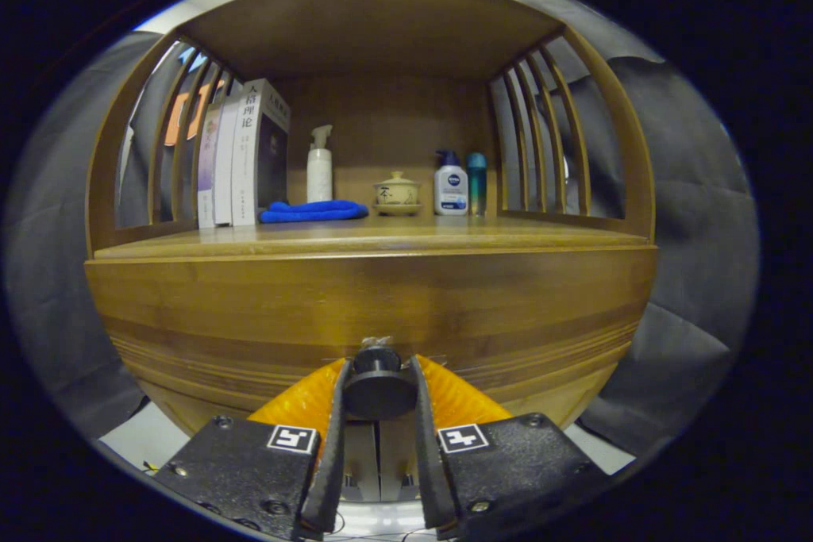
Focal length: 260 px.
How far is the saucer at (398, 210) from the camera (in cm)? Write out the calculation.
Actual size ≈ 7.1 cm
Edges: (375, 209), (418, 209)
Size in pixels = 418 - 375 = 43 px
Depth = focal length · actual size / size in pixels = 260 · 7.1 / 43 = 42.9 cm
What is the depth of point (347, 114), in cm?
41.7
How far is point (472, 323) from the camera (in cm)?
13.3
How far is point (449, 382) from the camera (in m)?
0.104
